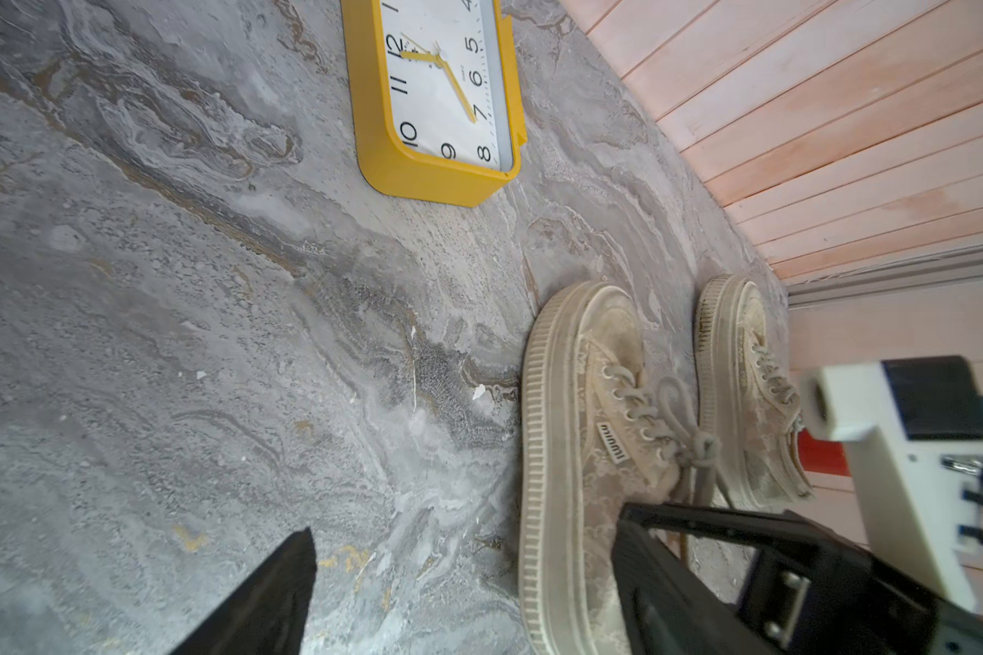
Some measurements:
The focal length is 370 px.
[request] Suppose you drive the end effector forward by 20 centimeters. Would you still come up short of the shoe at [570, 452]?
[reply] No.
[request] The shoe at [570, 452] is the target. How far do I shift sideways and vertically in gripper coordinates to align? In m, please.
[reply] right 0.062, down 0.070
